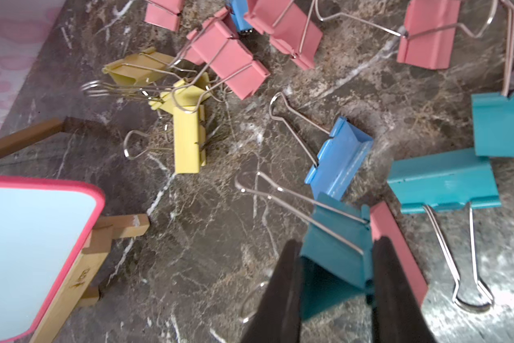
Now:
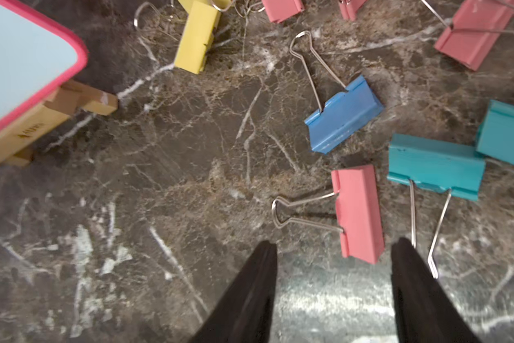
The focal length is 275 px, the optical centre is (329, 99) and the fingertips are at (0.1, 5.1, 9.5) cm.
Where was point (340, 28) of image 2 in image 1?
[307, 77]
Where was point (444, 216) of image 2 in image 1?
[474, 232]
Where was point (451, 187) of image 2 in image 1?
[469, 199]
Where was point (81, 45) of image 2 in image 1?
[95, 190]
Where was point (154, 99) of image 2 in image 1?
[175, 205]
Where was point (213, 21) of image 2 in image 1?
[196, 118]
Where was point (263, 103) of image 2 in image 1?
[265, 175]
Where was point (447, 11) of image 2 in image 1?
[398, 20]
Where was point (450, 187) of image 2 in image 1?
[468, 200]
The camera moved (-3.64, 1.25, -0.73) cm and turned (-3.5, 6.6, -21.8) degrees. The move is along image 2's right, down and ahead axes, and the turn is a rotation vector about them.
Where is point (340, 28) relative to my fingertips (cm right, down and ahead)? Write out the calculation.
In image 1: (307, 77)
Lens distortion: small
With the camera's turn undone = (307, 77) rotated by (3.5, -6.6, 21.8) degrees = (288, 47)
Disparity in x = 288 - 340 = -52 px
Pixels from centre = 288 - 329 = -41 px
Depth = (focal length · move right - pixels from centre · move ahead) / disparity = (275 · (-3.64) - (-41) · (-0.73)) / (-52) = (-1001 - 29.93) / (-52) = -1030.93 / (-52) = 19.8 cm
Right of the camera ≈ 0.7 cm
Down from the camera ≈ -4.7 cm
From the fingertips = (right, down, depth) - fingertips = (0.7, -4.7, 19.8) - (0.1, 5.1, 9.5) = (0.6, -9.8, 10.3) cm
Between the fingers? no
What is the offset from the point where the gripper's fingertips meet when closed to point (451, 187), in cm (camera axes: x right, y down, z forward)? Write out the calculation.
In image 1: (469, 199)
Lens distortion: small
With the camera's turn undone = (469, 199) rotated by (3.5, -6.6, 21.8) degrees = (389, 213)
Disparity in x = 389 - 451 = -62 px
Pixels from centre = 389 - 329 = 60 px
Depth = (focal length · move right - pixels from centre · move ahead) / disparity = (275 · (-3.64) - 60 · (-0.73)) / (-62) = (-1001 - (-43.8)) / (-62) = -957.2 / (-62) = 15.4 cm
Right of the camera ≈ 6.8 cm
Down from the camera ≈ 4.6 cm
From the fingertips = (right, down, depth) - fingertips = (6.8, 4.6, 15.4) - (0.1, 5.1, 9.5) = (6.7, -0.5, 5.9) cm
Between the fingers? no
